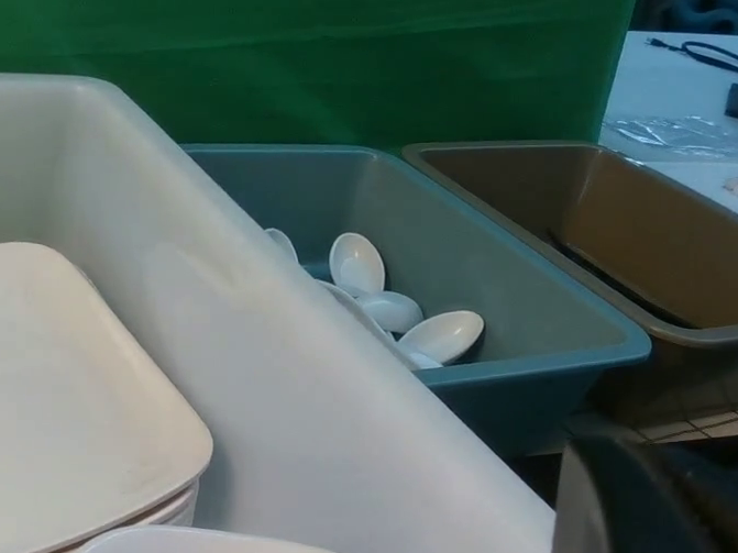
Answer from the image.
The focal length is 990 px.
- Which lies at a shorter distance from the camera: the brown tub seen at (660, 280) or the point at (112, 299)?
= point at (112, 299)
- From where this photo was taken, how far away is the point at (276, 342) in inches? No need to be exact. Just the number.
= 17
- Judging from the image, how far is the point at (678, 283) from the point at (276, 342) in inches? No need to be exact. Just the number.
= 20
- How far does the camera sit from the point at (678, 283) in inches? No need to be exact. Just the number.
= 33
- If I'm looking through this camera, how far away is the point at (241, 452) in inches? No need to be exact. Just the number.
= 18
